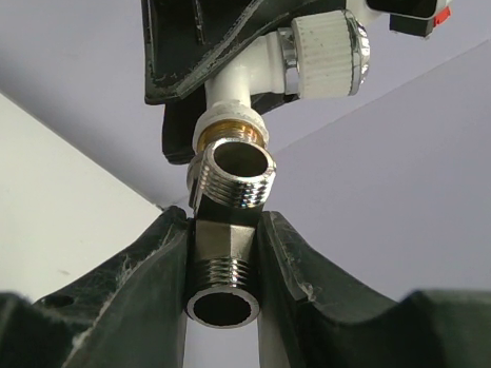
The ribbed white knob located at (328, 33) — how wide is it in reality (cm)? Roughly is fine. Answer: I'd put it at 3 cm.
